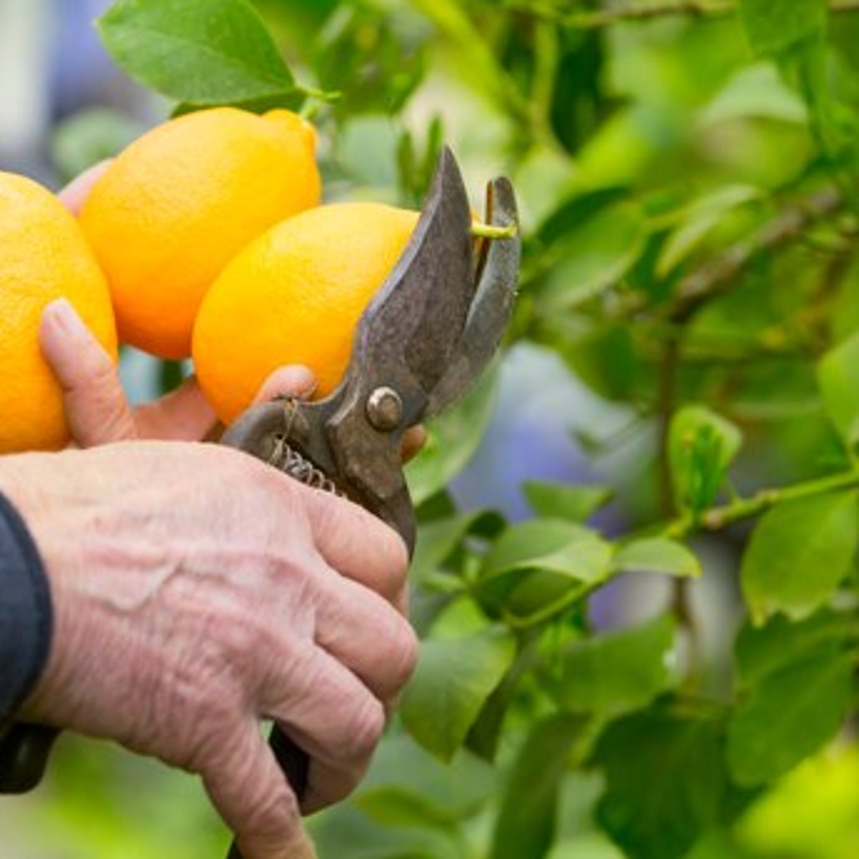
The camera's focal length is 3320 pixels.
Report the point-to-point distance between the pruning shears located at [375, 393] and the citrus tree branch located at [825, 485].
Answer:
18.2 cm
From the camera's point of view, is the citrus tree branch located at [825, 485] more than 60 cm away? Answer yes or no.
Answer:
yes
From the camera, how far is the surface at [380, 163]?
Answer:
109.5 cm
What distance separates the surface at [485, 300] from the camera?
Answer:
92.3 cm
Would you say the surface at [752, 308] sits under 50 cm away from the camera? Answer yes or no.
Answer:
no
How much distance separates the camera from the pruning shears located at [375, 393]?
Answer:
90.0 cm
